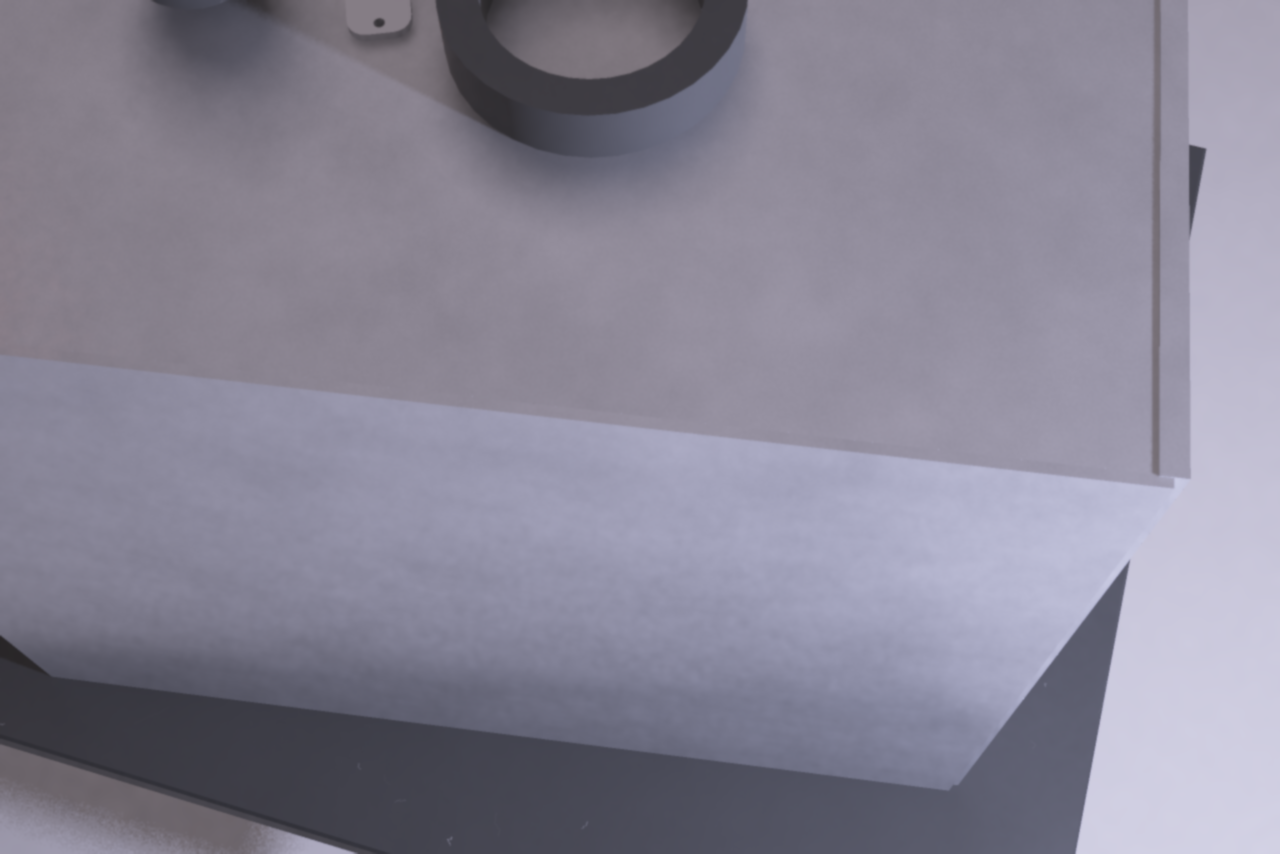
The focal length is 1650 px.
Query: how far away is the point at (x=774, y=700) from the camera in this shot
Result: About 77 centimetres
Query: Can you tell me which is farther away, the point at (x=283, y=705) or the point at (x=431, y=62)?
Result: The point at (x=283, y=705)
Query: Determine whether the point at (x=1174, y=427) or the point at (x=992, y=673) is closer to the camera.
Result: The point at (x=1174, y=427)
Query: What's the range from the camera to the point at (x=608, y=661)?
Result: About 75 centimetres
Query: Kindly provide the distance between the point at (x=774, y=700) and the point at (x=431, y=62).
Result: About 35 centimetres
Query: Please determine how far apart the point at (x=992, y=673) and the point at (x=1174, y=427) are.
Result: About 21 centimetres
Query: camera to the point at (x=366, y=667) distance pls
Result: About 82 centimetres
